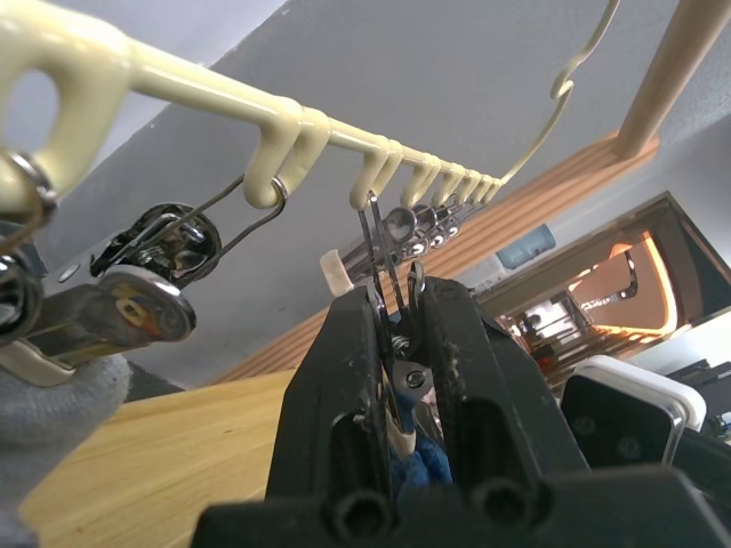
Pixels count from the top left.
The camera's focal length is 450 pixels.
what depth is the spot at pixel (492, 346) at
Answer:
The camera's distance to the spot at pixel (492, 346) comes out to 7.5 centimeters.
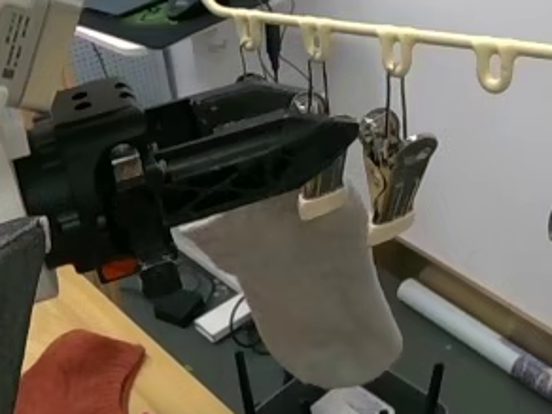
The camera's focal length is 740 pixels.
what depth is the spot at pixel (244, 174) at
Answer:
The camera's distance to the spot at pixel (244, 174) comes out to 24.3 centimeters.
